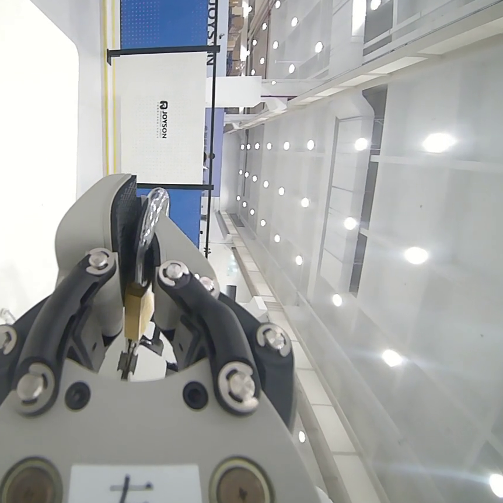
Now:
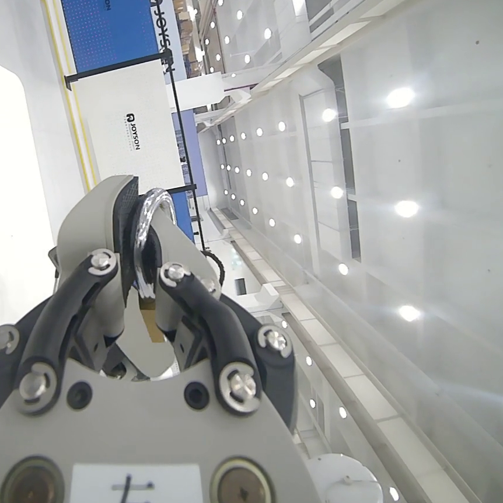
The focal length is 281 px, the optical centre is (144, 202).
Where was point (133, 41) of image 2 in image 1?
[182, 27]
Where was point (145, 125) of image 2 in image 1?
[176, 116]
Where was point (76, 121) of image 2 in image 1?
[108, 96]
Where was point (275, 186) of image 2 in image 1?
[289, 203]
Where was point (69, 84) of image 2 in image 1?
[110, 59]
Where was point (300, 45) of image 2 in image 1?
[349, 66]
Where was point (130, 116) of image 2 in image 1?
[163, 103]
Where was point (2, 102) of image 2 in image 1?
[56, 70]
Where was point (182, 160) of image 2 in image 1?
[206, 158]
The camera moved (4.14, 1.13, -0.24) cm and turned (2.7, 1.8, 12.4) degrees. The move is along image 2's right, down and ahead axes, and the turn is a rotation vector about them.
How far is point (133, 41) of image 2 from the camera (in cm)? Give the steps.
Match in image 1: (182, 27)
Lens distortion: small
With the camera's turn undone = (182, 27) rotated by (-2.7, -1.8, -12.4) degrees = (136, 42)
Parallax in x = 136 - 133 = 3 px, too small to triangulate
Depth by eye: about 278.1 cm
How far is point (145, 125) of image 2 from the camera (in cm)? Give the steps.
Match in image 1: (176, 116)
Lens distortion: small
With the camera's turn undone = (176, 116) rotated by (-2.7, -1.8, -12.4) degrees = (149, 127)
Parallax in x = 149 - 145 = 4 px, too small to triangulate
Depth by eye: about 295.0 cm
